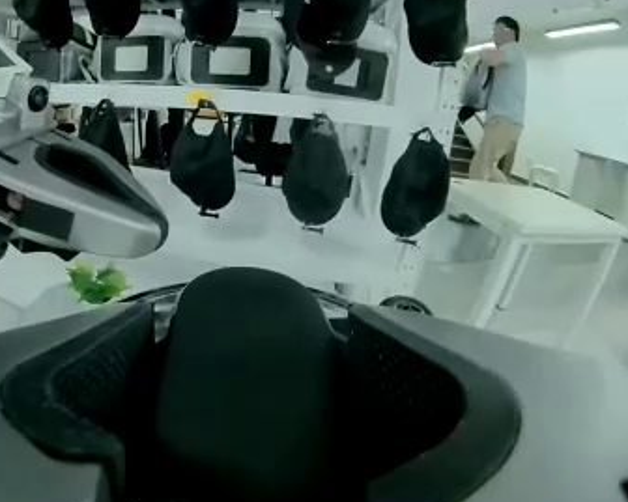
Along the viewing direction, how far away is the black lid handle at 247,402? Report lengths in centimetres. 8.7
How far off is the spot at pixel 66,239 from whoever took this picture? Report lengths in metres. 0.109
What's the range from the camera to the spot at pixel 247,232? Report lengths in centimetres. 83.8
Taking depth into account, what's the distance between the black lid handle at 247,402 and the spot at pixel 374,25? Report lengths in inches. 36.4
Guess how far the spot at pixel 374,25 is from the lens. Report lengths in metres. 0.665
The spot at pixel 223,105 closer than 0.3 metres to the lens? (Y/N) N
